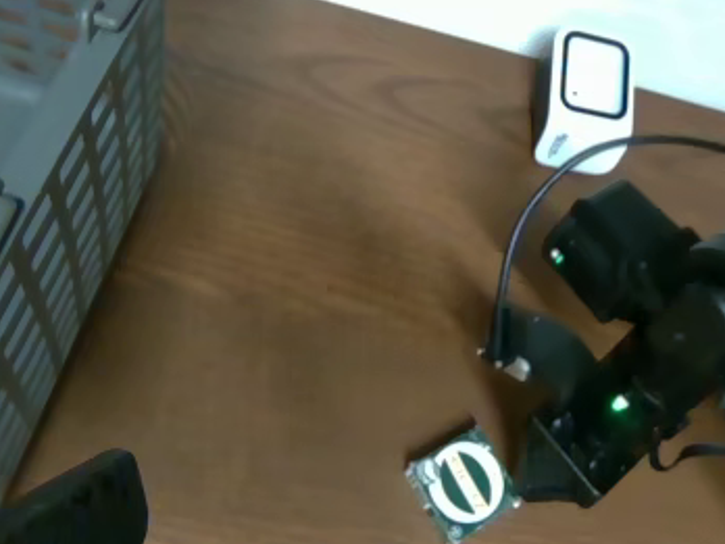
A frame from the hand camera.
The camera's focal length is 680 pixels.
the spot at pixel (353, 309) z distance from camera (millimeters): 565
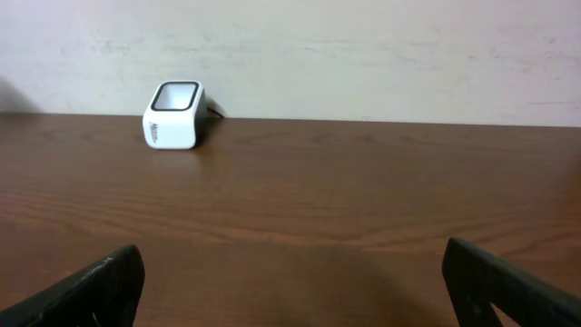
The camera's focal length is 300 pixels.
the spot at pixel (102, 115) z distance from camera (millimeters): 638
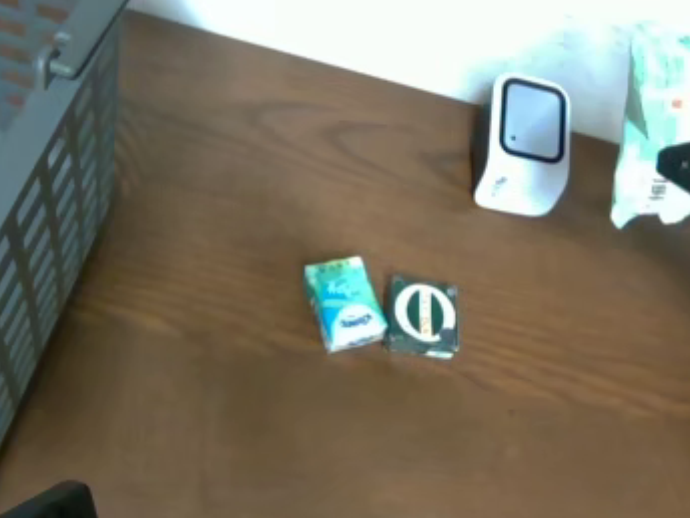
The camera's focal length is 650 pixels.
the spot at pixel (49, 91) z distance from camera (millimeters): 315
